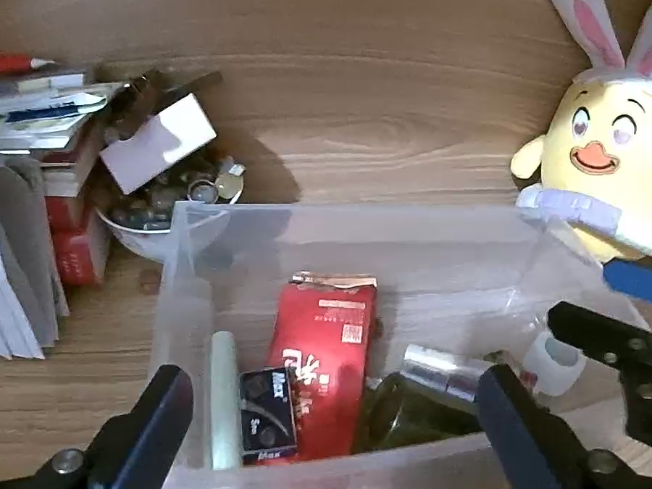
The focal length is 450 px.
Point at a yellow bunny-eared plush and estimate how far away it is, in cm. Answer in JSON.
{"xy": [619, 140], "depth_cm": 30.5}
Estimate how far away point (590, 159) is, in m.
0.327
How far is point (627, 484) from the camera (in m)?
0.062
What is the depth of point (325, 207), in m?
0.258
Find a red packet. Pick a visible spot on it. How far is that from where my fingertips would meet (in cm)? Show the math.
Where the fingertips would meet: pixel (334, 370), depth ≈ 13.1 cm
Red packet: pixel (326, 314), depth ≈ 25.1 cm
Forward = object depth - fingertip depth = 25.1 - 13.1 = 12.0 cm
Right of the fingertips ≈ -0.5 cm
Down from the fingertips ≈ -0.1 cm
Distance = √(forward² + right² + down²) = √(12.0² + (-0.5)² + (-0.1)²) = 12.0 cm
